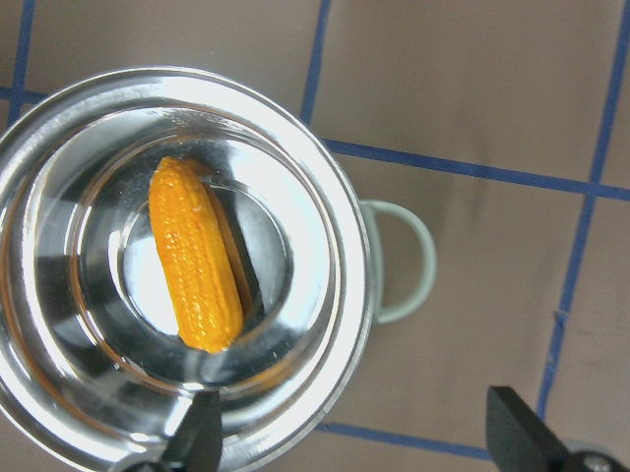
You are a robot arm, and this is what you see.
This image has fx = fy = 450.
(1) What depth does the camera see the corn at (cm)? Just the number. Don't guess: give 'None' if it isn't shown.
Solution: 30.1
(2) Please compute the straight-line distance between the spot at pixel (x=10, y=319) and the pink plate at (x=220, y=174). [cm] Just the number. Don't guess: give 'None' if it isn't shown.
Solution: None
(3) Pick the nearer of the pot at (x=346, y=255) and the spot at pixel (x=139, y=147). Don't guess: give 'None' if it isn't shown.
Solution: pot at (x=346, y=255)
